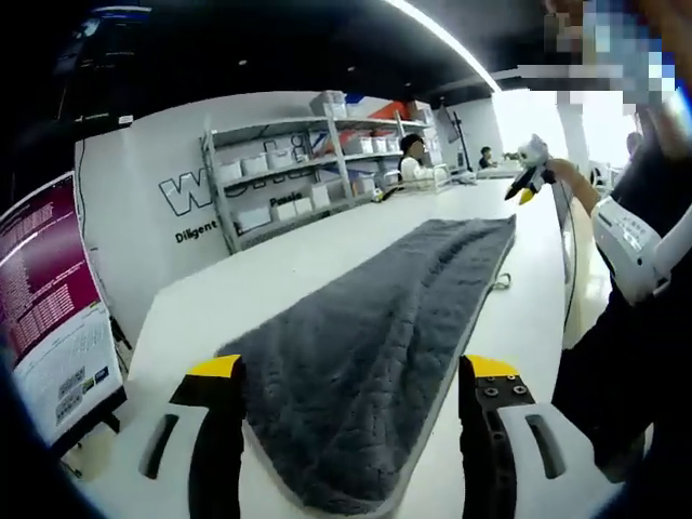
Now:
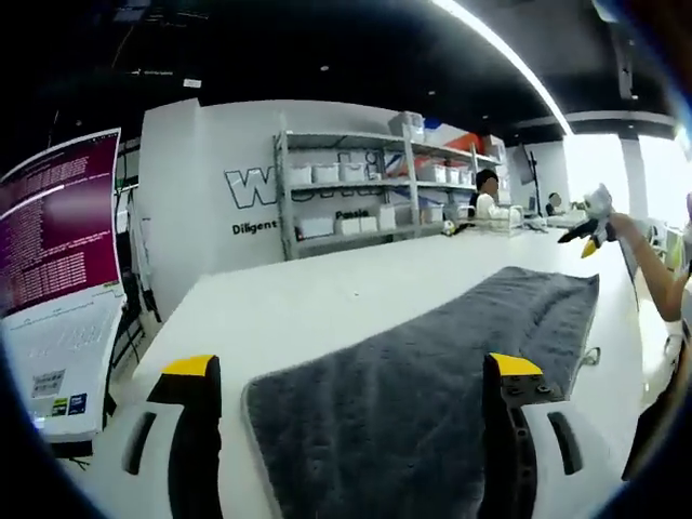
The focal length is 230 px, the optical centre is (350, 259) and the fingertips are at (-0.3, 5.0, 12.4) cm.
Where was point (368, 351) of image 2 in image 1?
[304, 307]
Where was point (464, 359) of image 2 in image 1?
[381, 298]
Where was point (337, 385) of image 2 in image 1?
[282, 336]
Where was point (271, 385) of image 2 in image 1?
[233, 348]
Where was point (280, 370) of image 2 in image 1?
[238, 337]
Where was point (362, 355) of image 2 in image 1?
[299, 310]
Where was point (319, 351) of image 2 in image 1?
[266, 317]
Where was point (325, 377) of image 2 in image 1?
[272, 333]
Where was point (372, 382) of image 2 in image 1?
[308, 328]
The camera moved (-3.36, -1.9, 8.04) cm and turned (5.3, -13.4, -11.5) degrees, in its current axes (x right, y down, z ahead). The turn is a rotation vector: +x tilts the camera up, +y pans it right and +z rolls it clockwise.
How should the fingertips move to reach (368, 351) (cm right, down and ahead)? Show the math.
Match in image 1: (304, 307)
Lens distortion: too large to triangulate
Estimated depth: about 29.6 cm
Right of the camera: about 2.4 cm
Down from the camera: about 12.7 cm
From the fingertips = (right, down, depth) - fingertips = (2.4, 12.7, 29.6) - (-0.3, 5.0, 12.4) = (2.7, 7.7, 17.2) cm
If I closed now, would that point be between the fingertips? no
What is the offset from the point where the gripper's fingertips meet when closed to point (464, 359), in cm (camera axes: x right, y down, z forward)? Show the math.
Match in image 1: (381, 298)
Lens distortion: too large to triangulate
Estimated depth: about 24.2 cm
Right of the camera: about 14.2 cm
Down from the camera: about 12.6 cm
From the fingertips = (right, down, depth) - fingertips = (14.2, 12.6, 24.2) - (-0.3, 5.0, 12.4) = (14.5, 7.6, 11.8) cm
If I closed now, would that point be between the fingertips? no
